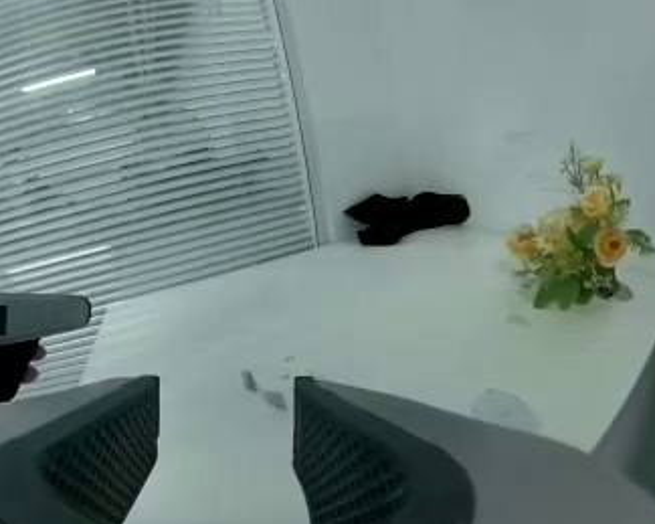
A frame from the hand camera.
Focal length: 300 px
The actual distance between the spot at (51, 146) and the spot at (108, 270) is close to 11.3 inches.
Between the spot at (385, 90) and the spot at (51, 146), the more distant from the lens is the spot at (385, 90).
The distance between the lens and the spot at (275, 270) is 25.2 inches.
